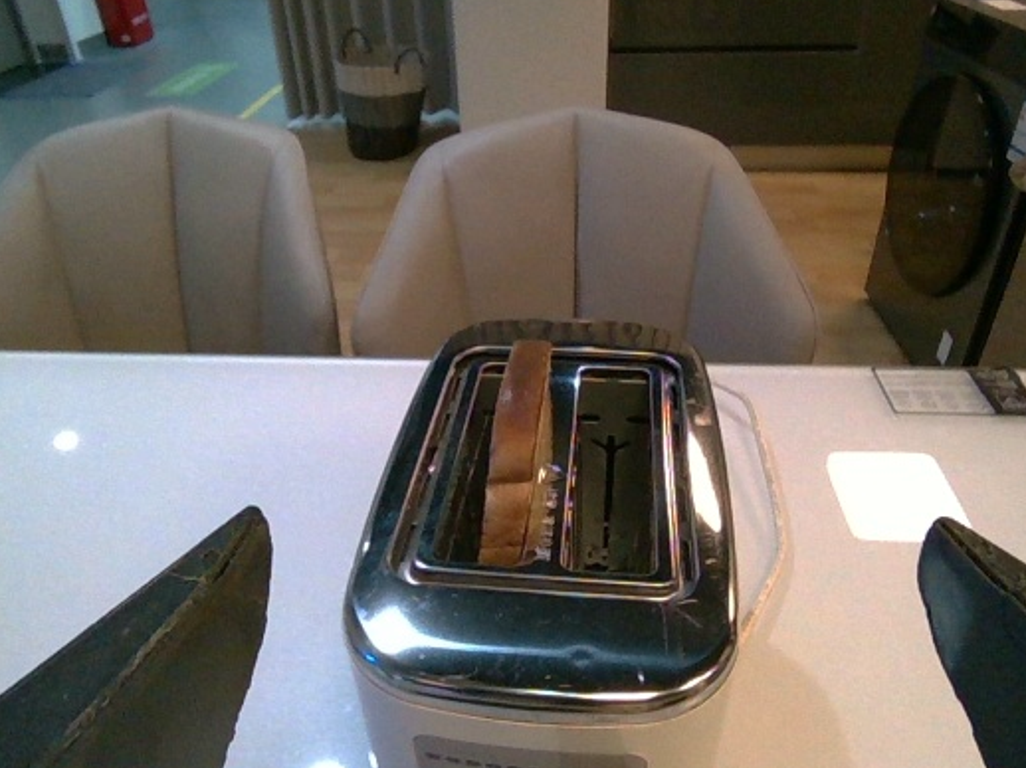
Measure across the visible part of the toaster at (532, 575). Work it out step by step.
Real size ≈ 14.8 cm
Opposite edges: (351, 575), (733, 575)
Apparent size = 733 - 351 = 382 px
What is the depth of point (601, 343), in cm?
44.0
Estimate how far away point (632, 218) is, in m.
0.909
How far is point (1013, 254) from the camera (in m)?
1.671
